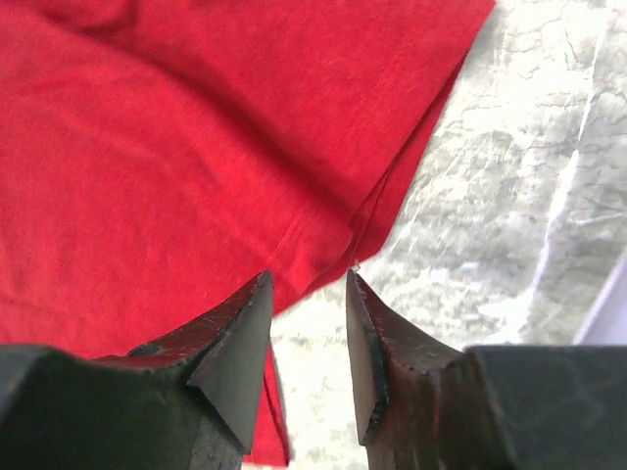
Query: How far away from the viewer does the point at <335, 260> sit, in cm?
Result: 19.7 cm
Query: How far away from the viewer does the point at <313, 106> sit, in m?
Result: 0.173 m
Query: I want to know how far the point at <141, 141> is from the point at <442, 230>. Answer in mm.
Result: 155 mm
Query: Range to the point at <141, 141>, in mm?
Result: 190 mm
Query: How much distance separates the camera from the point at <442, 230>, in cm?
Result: 18.9 cm
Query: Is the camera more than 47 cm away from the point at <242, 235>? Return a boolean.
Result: false
